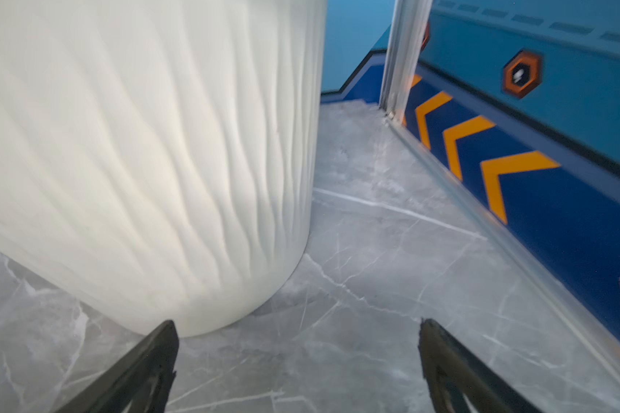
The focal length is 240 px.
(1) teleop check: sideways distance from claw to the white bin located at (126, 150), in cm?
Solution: Close to 5.8cm to the left.
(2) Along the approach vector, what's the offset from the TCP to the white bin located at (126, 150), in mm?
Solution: The white bin located at (126, 150): 16mm.
